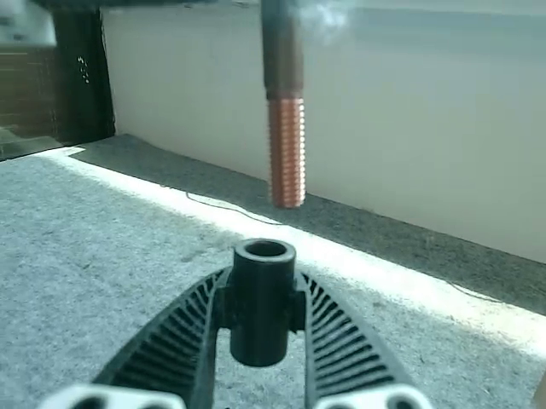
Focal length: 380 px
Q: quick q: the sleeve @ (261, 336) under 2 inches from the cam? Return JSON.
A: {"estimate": false}
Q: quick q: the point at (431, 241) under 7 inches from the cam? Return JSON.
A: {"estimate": false}
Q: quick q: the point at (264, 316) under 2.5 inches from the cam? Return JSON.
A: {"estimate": false}
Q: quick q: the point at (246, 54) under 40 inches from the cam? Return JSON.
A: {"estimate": true}
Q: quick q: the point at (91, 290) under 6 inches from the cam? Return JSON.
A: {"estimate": false}
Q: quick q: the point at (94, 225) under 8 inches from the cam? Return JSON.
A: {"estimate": false}
